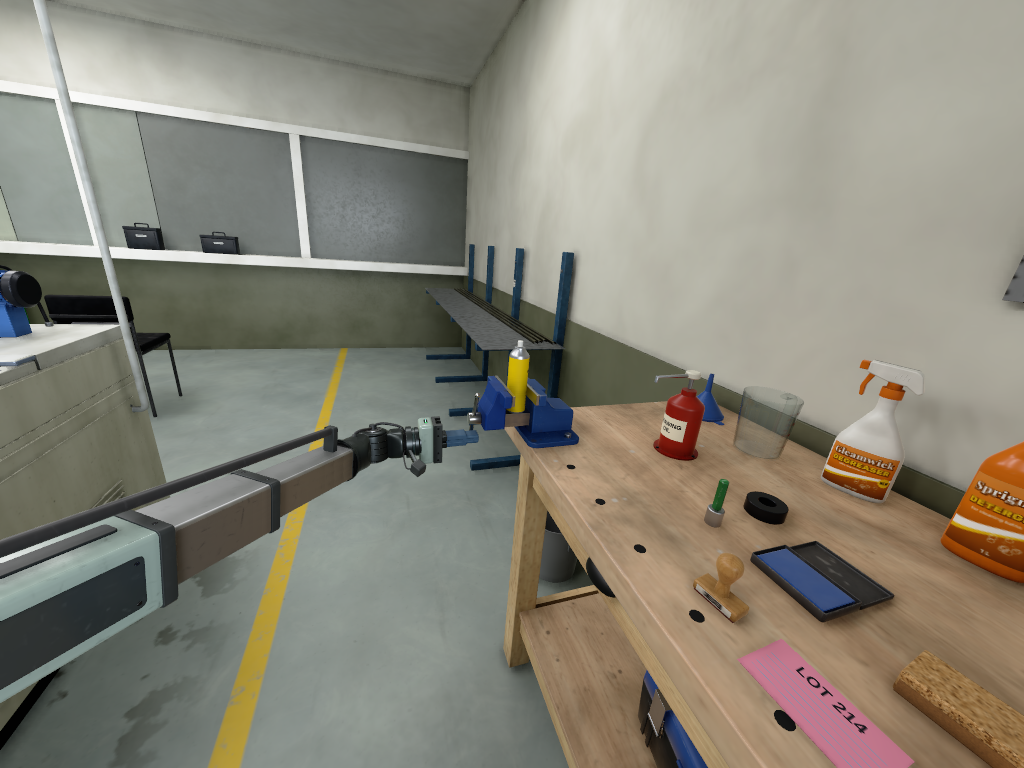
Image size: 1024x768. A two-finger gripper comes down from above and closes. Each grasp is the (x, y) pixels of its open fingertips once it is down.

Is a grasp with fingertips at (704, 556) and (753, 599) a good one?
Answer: Yes

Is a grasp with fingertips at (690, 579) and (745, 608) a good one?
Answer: No

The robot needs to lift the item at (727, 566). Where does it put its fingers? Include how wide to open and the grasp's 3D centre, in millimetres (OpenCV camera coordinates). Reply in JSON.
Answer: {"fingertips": [[706, 562], [748, 592]], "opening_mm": 55, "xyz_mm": [276, 247, 498]}

